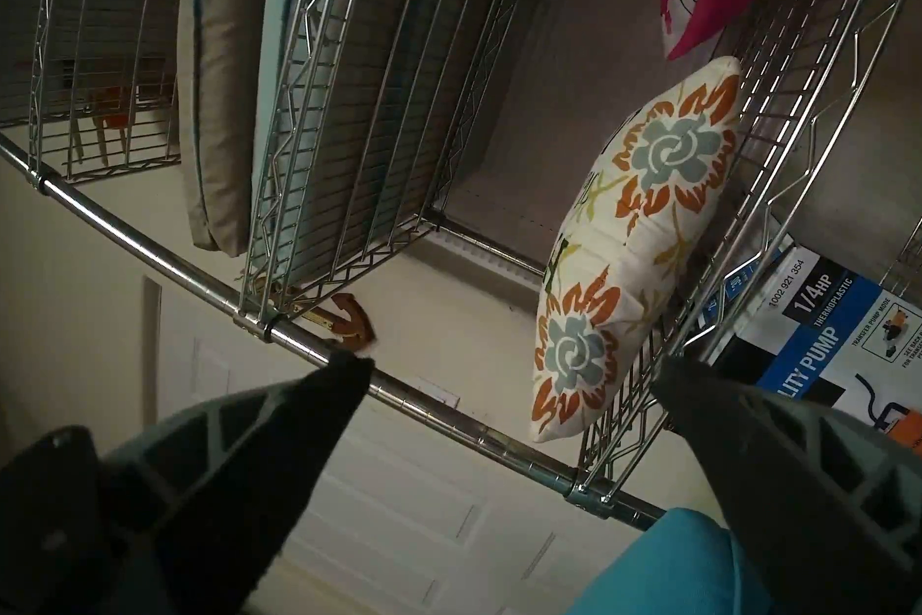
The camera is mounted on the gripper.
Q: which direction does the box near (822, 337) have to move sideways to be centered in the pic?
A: Left
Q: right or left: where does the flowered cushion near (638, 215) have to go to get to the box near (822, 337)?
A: Right
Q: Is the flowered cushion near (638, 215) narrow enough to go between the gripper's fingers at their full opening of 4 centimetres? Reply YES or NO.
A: NO
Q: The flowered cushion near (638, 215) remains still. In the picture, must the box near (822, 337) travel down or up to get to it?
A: Up
